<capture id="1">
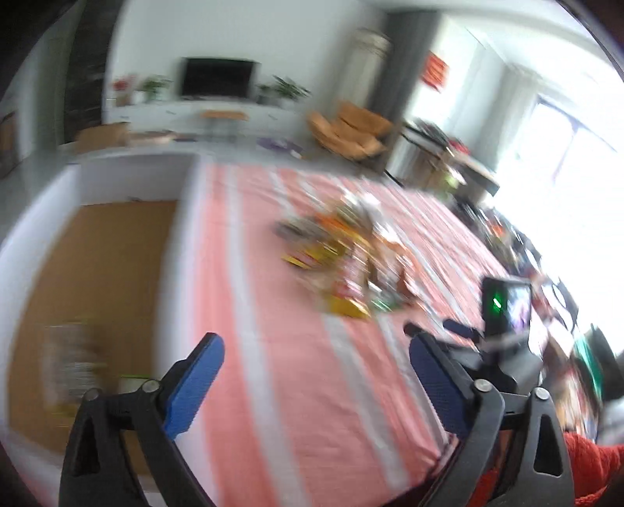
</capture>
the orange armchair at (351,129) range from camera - 2.2 m
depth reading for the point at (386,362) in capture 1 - 0.3 m
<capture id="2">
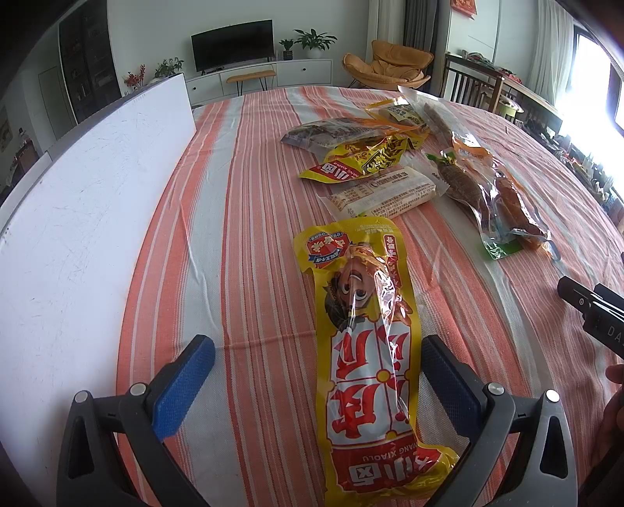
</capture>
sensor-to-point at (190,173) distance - 0.2 m
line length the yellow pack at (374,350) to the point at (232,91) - 2.8 m
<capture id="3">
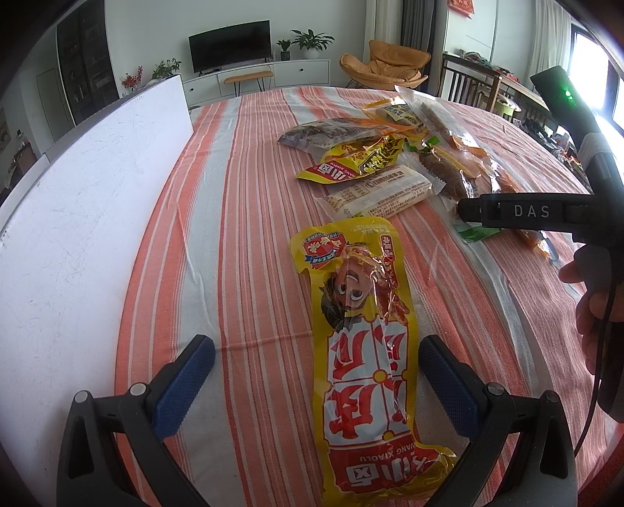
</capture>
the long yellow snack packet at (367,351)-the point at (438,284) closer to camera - The long yellow snack packet at (367,351)
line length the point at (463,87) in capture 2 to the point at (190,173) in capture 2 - 2.5 m
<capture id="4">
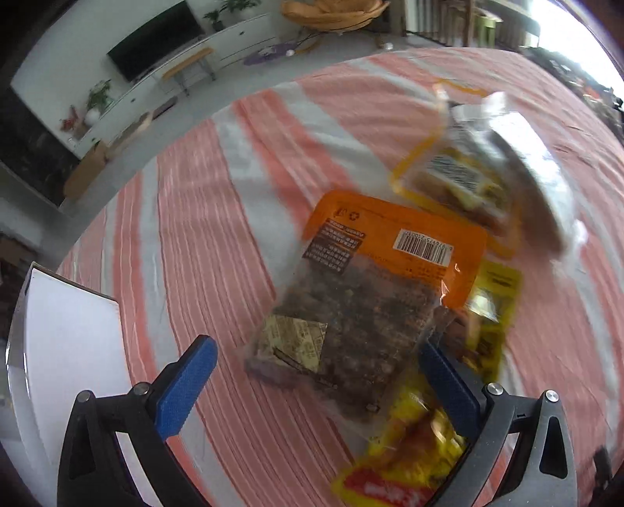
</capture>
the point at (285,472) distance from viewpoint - 0.1 m
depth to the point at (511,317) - 0.1 m
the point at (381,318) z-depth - 0.1 m
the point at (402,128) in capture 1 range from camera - 2.2 m
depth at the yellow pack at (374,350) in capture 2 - 0.1 m
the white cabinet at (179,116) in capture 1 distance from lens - 2.0 m
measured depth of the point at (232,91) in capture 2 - 2.0 m
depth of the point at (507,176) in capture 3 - 0.2 m
